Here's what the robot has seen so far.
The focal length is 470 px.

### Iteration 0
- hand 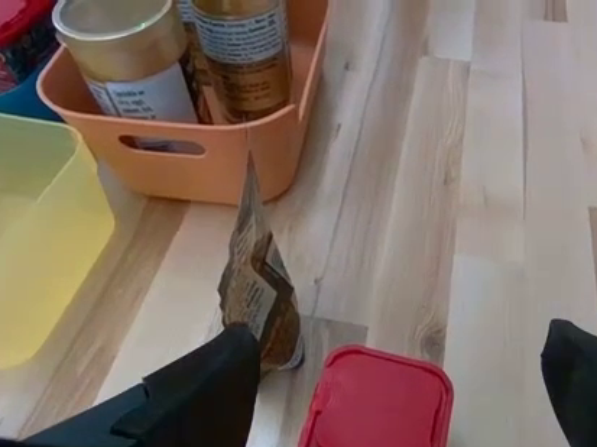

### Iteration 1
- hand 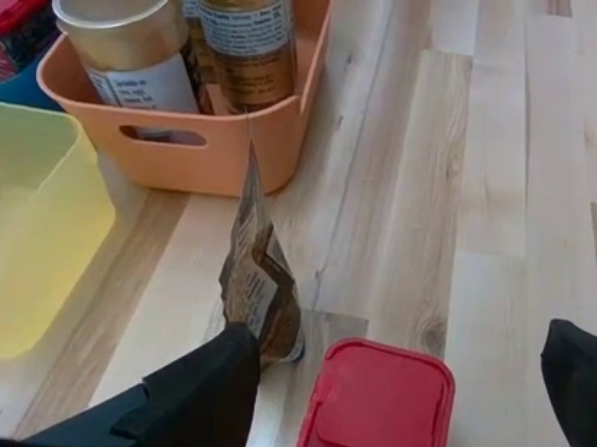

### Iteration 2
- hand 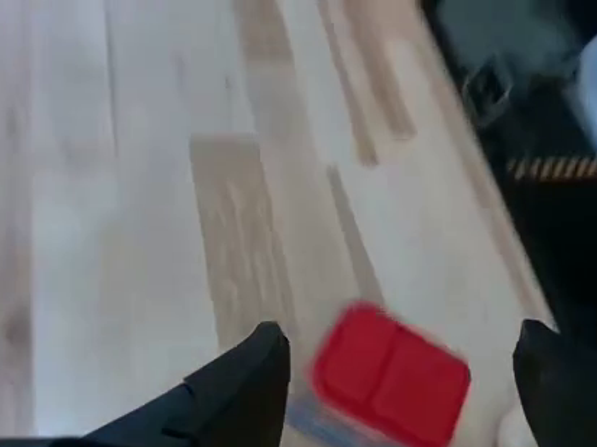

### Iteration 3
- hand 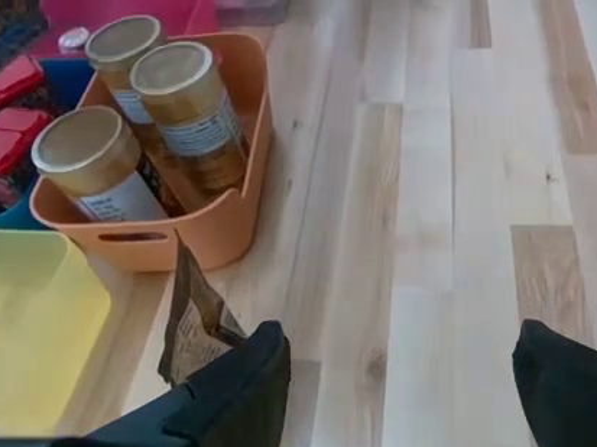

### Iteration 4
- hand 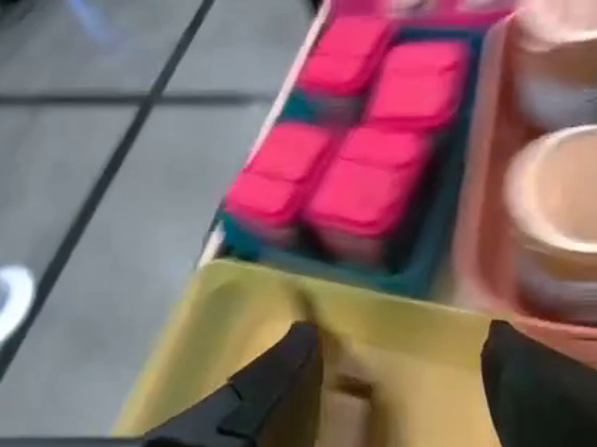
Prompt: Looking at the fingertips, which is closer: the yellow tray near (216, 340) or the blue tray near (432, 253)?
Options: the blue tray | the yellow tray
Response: the blue tray

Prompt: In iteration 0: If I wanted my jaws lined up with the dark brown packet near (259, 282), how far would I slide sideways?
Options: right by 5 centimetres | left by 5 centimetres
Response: left by 5 centimetres

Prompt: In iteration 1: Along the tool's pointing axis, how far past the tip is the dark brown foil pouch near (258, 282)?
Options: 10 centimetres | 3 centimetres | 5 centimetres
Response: 10 centimetres

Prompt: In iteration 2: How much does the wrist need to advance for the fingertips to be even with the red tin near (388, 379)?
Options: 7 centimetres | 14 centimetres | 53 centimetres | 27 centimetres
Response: 7 centimetres

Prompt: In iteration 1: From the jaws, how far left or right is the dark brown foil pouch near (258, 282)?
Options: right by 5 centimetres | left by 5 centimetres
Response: left by 5 centimetres

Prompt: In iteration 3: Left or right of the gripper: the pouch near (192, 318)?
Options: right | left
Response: left

